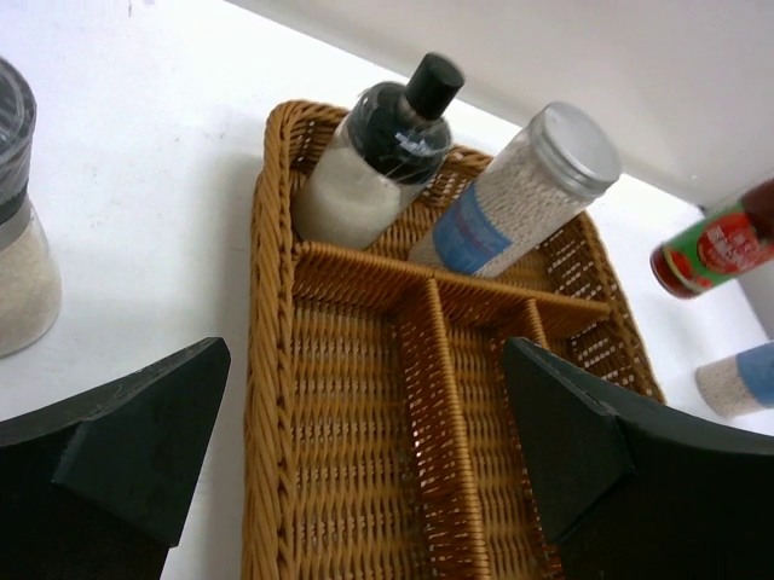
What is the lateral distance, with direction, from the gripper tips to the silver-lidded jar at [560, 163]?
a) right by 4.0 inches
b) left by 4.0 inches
a) right by 4.0 inches

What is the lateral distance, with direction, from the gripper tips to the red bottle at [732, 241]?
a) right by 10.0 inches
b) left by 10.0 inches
a) right by 10.0 inches

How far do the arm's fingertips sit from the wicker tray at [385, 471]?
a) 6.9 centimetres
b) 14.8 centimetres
b) 14.8 centimetres

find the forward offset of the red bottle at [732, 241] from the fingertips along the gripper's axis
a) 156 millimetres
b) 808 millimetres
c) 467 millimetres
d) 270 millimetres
a) 156 millimetres

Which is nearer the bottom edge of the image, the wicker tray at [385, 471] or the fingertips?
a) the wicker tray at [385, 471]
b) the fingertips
a) the wicker tray at [385, 471]

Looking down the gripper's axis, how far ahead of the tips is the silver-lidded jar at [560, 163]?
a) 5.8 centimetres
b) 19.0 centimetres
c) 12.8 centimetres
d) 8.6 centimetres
c) 12.8 centimetres

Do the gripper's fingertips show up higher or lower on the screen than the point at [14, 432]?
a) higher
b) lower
a) higher

